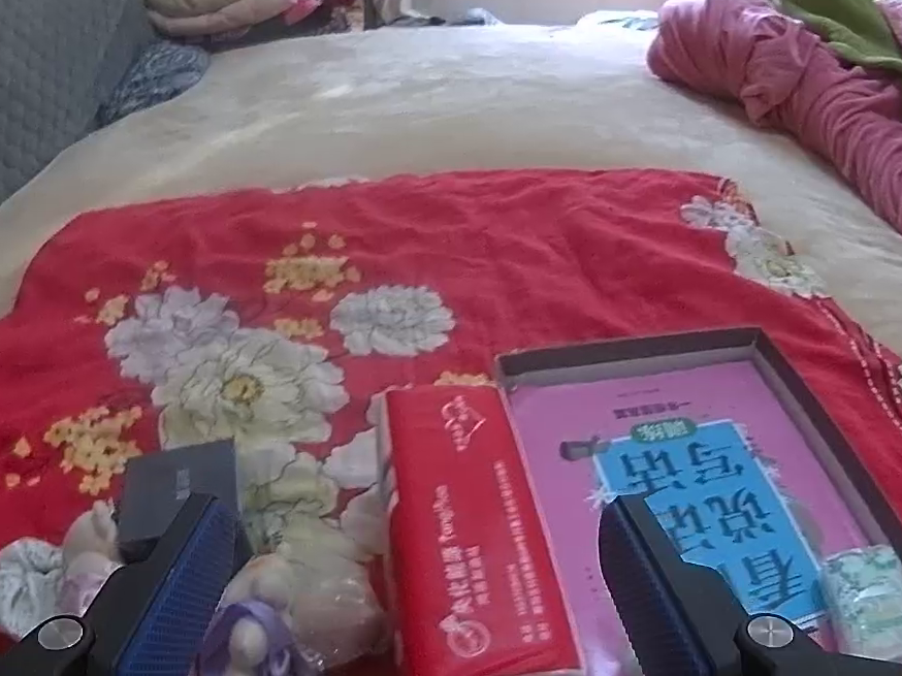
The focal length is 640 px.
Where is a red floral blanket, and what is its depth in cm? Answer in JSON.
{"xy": [254, 316], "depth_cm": 57.8}
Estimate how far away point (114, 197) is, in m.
0.848
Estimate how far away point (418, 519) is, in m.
0.282
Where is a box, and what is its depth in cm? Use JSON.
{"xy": [488, 656], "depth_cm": 22.7}
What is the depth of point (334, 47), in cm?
156.2
